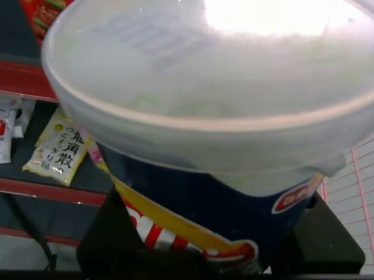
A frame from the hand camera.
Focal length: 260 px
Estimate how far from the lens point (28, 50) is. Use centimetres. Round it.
Its depth is about 29 centimetres.
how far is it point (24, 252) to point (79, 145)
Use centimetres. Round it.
Straight line: 61 centimetres.
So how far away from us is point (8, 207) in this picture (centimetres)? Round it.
I'd estimate 97 centimetres.
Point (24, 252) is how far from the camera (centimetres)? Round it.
Around 96 centimetres.
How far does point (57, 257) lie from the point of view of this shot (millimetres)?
966 millimetres from the camera.
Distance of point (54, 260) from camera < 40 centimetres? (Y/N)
N
